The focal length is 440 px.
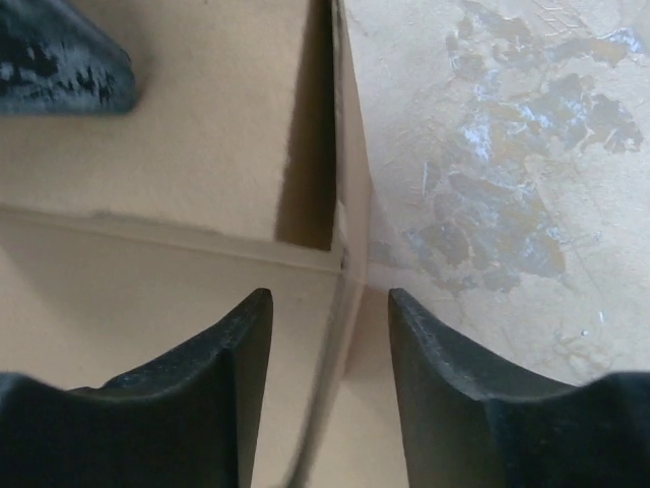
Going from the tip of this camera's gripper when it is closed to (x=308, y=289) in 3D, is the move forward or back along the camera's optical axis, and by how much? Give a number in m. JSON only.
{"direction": "forward", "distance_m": 0.113}

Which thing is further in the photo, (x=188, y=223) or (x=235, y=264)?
(x=235, y=264)

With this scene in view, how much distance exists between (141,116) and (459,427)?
0.083 meters

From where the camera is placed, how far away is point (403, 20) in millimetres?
273

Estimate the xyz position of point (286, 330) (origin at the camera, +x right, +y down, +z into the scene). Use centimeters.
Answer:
(-2.3, 5.2, 26.2)

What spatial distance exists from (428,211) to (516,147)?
0.063m

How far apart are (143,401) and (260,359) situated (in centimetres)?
7.3

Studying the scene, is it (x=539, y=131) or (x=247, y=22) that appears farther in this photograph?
(x=539, y=131)

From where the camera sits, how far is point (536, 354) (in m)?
0.238

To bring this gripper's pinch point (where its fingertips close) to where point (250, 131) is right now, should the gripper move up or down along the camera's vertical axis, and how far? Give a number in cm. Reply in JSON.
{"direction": "up", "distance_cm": 4.0}

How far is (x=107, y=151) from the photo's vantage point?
0.091m

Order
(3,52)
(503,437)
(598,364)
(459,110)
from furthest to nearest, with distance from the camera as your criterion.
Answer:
(459,110), (598,364), (3,52), (503,437)

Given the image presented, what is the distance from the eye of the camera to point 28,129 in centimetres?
9.4

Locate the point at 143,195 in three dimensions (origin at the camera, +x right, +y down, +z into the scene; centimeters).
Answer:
(-3.7, -1.0, 9.0)

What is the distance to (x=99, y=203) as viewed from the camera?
91 mm

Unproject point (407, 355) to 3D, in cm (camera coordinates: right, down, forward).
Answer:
(2.1, 2.8, 11.1)

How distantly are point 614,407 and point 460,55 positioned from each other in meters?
0.269

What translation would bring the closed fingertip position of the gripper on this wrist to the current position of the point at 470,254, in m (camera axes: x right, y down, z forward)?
(0.082, -0.012, 0.101)

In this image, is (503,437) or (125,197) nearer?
(503,437)

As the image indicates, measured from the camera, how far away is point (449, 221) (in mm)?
254

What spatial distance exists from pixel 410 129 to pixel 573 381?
168 millimetres

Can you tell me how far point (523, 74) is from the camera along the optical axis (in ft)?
0.844

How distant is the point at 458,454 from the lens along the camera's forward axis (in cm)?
6.7

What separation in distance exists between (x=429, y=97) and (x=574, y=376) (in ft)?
0.586

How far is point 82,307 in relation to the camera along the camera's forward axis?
28.5cm

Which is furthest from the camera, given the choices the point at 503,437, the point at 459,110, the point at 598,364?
the point at 459,110

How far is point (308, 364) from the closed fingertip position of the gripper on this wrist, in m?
0.121
